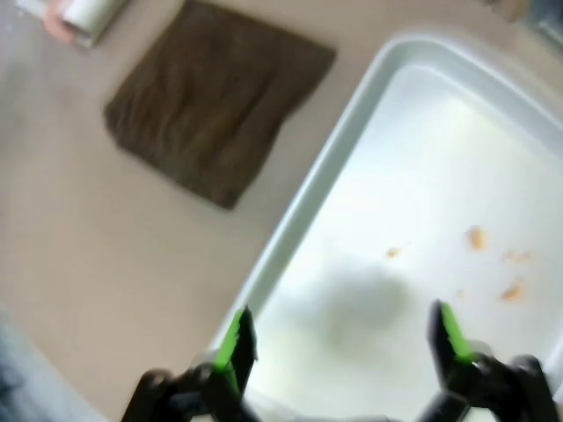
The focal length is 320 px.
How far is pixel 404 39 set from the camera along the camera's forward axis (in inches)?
8.26

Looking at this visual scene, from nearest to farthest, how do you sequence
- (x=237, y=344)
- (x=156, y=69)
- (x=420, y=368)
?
(x=237, y=344) → (x=420, y=368) → (x=156, y=69)

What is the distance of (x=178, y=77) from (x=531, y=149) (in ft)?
1.037

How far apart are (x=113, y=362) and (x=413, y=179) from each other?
0.309m

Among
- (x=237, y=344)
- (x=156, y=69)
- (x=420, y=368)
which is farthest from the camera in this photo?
(x=156, y=69)

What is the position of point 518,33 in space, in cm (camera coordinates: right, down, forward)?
(25.0, -19.4, 22.0)

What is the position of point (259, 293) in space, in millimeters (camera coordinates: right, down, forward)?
(-13, 52, 228)

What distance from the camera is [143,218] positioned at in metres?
0.256

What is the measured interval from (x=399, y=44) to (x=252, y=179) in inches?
6.26

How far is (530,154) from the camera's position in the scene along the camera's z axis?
0.693 ft

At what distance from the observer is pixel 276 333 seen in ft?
0.770

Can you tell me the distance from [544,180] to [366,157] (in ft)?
0.551

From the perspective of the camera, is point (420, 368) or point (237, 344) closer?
point (237, 344)

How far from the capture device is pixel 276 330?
0.770ft

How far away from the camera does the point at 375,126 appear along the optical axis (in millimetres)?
233

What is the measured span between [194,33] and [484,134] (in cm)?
26.7

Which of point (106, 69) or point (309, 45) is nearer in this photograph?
point (309, 45)

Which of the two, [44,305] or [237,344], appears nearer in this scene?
[237,344]

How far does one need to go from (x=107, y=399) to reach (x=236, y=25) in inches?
14.98

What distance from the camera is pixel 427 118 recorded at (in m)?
0.228

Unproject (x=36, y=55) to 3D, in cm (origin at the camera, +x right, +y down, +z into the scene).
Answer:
(-32.0, -22.0, 29.8)

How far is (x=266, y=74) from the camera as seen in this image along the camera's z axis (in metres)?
0.241

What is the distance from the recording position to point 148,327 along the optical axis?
0.828 ft
